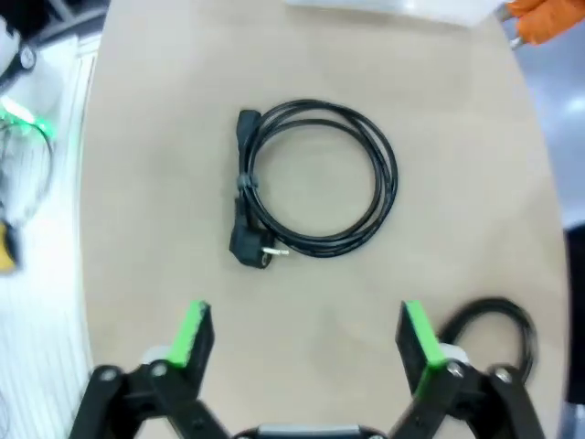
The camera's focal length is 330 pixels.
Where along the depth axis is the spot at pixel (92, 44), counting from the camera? ~0.499 metres.
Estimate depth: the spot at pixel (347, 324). ~0.317 metres.
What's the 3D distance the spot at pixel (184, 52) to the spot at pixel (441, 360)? ~0.399 metres.
